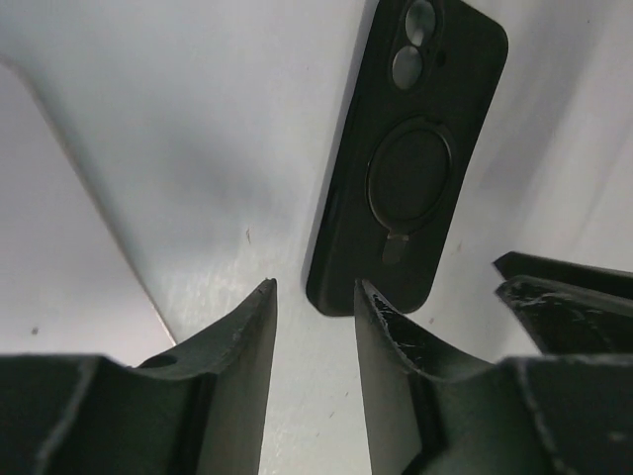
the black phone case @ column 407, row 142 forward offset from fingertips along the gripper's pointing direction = 0.057 meters.
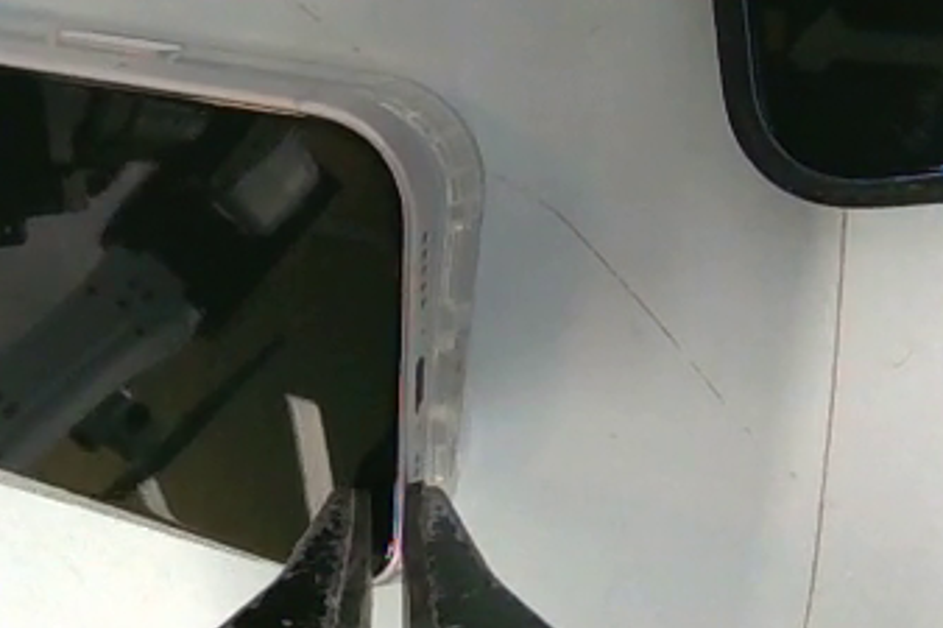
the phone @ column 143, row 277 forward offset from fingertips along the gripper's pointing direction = 0.028 meters.
